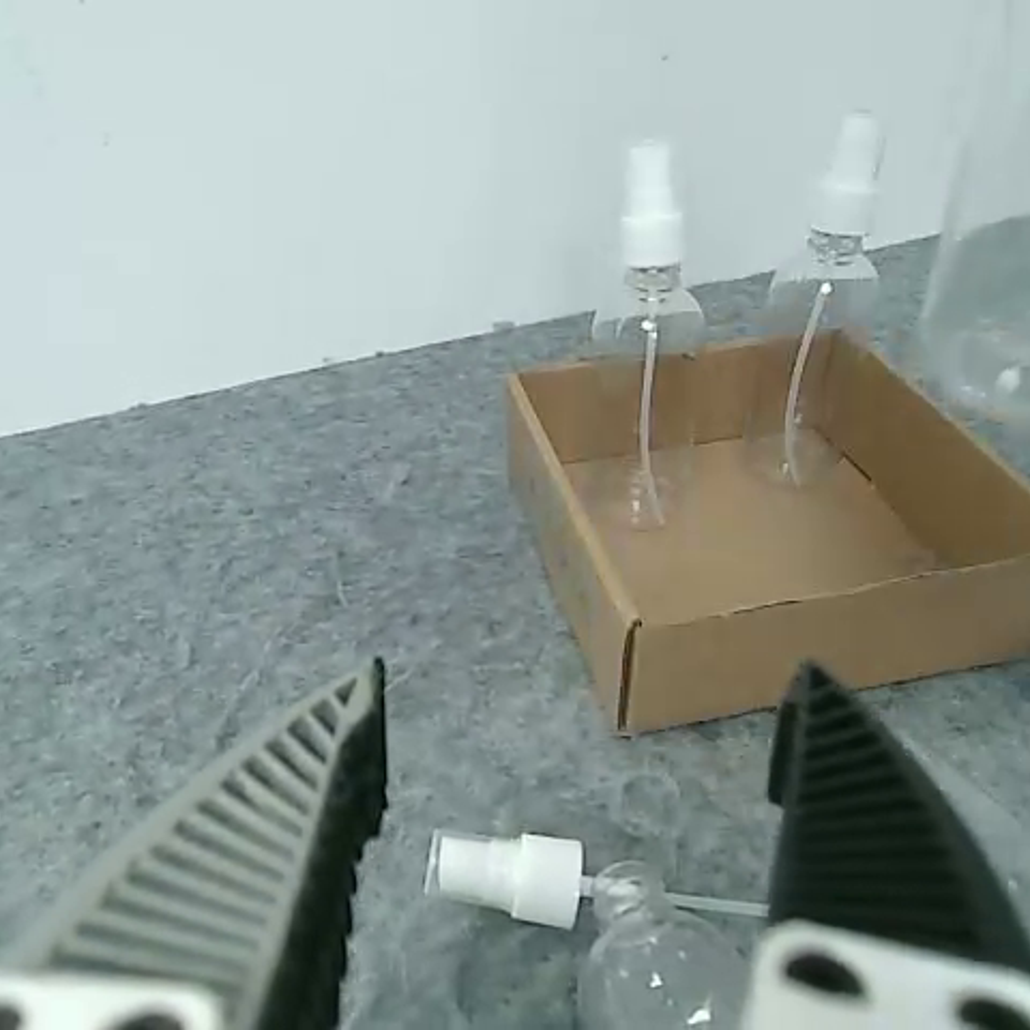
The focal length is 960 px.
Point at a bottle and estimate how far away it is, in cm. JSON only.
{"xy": [825, 290], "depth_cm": 38.2}
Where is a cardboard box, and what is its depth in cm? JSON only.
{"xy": [730, 627], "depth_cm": 29.5}
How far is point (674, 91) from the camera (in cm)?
51.0
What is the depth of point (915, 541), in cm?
39.4
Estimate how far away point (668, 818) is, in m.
0.298
